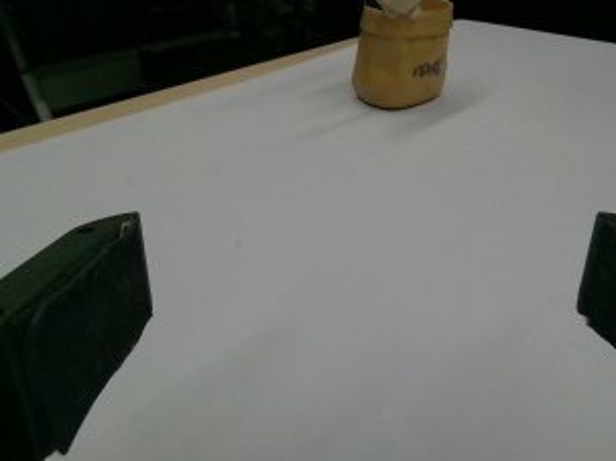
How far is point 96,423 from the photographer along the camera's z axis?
0.163 m

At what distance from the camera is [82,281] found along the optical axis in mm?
73

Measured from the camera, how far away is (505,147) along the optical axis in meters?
0.317

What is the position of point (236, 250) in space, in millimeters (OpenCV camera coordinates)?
(-38, 11, 239)

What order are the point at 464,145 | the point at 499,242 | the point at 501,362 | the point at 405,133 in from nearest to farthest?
the point at 501,362
the point at 499,242
the point at 464,145
the point at 405,133

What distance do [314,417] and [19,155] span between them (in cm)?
31.7

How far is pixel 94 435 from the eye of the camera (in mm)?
159

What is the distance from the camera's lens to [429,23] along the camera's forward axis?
34.1 centimetres

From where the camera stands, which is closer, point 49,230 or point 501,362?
point 501,362

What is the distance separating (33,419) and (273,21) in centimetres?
172.4

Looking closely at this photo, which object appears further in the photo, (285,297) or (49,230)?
(49,230)

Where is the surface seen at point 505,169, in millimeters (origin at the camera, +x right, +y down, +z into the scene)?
(134, -41, 291)

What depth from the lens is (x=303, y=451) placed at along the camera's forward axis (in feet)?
0.490

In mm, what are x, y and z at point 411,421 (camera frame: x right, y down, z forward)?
(37, 68, 155)

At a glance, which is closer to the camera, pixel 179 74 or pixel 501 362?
pixel 501 362

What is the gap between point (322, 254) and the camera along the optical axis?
232 millimetres

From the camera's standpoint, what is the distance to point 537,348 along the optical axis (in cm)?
17.5

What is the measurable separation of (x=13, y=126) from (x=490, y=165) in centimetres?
174.1

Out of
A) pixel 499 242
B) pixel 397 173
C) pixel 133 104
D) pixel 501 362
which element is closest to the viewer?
pixel 501 362

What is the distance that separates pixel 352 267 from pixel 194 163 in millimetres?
158

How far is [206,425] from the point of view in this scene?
16.0cm

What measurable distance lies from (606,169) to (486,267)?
0.145 metres

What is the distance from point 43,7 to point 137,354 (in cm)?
149.4
